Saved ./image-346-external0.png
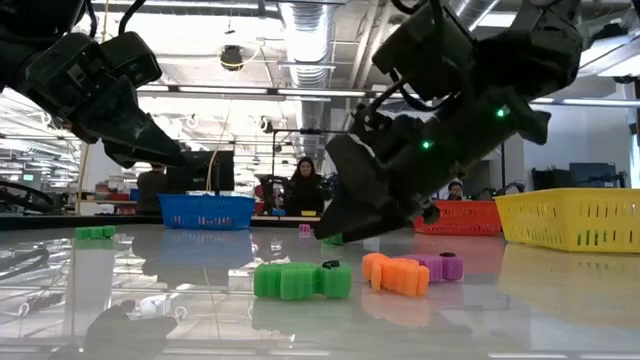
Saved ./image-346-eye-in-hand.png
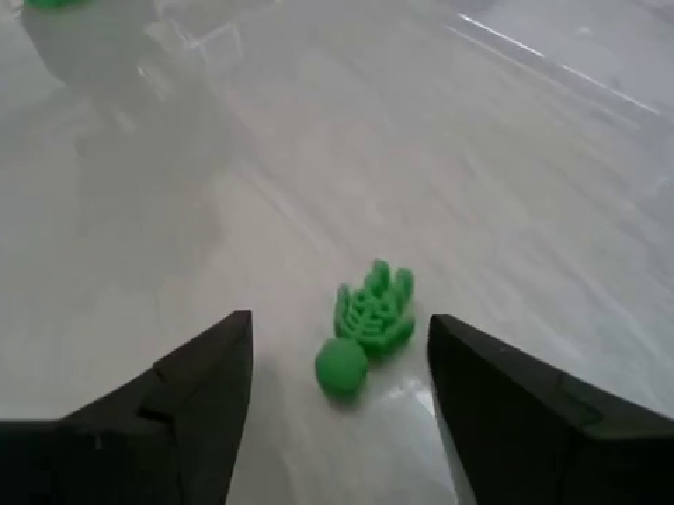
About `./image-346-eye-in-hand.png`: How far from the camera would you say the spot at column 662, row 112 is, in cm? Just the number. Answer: 15.9
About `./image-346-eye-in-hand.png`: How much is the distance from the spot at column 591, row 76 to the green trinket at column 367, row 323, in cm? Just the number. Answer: 13.1
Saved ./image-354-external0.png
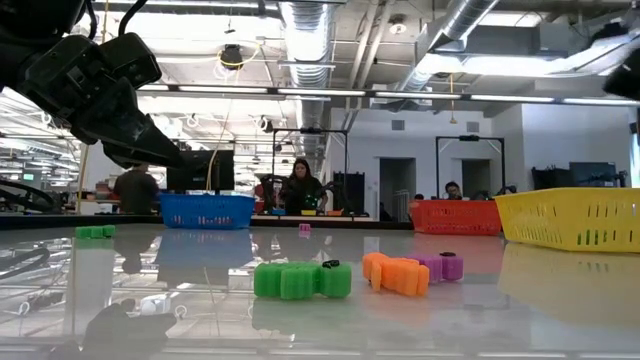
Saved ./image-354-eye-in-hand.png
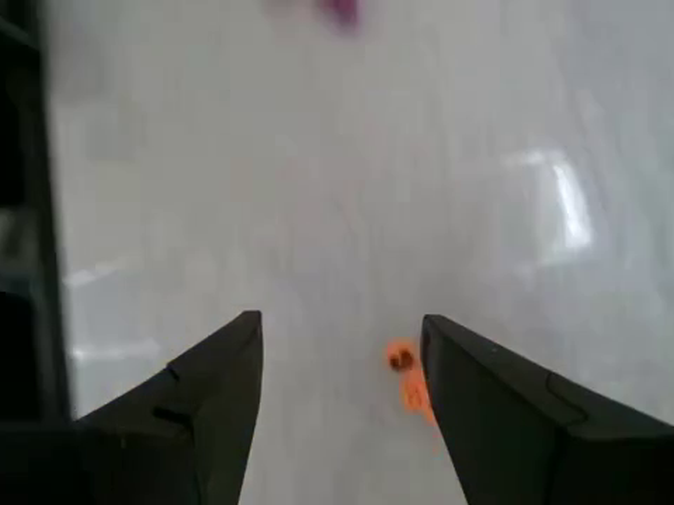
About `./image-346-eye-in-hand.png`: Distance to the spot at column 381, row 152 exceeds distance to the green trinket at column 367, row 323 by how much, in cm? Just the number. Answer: 4.7
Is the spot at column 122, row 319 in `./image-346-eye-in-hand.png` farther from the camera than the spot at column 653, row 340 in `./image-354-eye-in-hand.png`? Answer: No.
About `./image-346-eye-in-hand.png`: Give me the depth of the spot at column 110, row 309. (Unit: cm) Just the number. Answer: 13.8
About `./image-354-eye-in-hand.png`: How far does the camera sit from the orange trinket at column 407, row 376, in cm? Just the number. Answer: 16.7
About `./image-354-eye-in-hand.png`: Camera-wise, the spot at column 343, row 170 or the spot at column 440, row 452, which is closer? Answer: spot at column 440, row 452
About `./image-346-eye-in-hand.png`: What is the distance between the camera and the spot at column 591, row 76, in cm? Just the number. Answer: 17.5
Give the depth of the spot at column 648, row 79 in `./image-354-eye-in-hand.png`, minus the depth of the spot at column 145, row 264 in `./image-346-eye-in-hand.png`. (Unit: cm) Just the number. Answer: 2.6
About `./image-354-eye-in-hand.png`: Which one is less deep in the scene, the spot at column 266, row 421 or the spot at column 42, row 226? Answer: spot at column 266, row 421
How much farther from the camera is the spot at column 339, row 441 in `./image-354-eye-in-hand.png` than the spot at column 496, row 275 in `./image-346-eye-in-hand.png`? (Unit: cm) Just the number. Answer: 4.0
